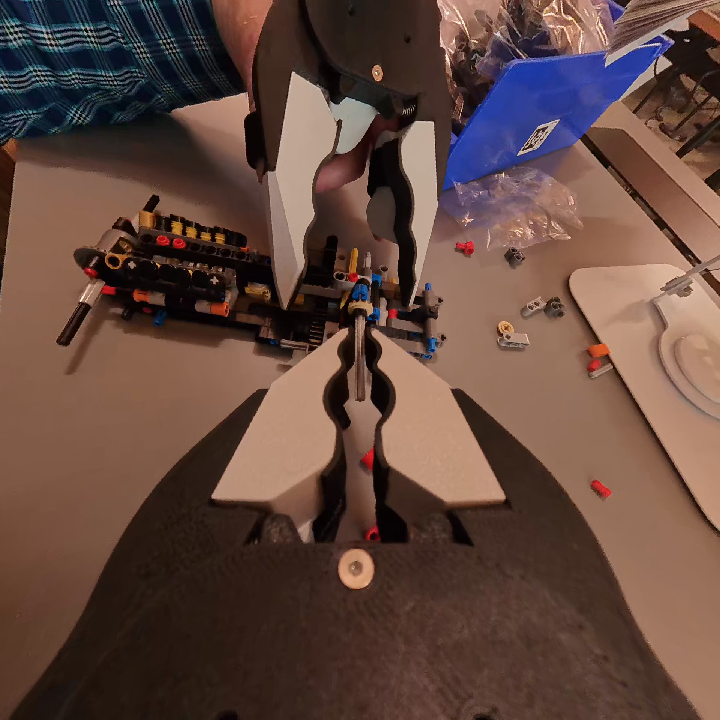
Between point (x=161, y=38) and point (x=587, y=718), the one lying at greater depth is point (x=161, y=38).
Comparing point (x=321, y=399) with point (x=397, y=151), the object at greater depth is point (x=397, y=151).
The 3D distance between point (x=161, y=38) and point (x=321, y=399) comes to 257 millimetres.
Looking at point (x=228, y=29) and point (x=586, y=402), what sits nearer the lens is point (x=228, y=29).
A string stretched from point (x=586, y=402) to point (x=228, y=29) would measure 325 millimetres.
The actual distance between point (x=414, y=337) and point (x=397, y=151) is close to 106 millimetres.
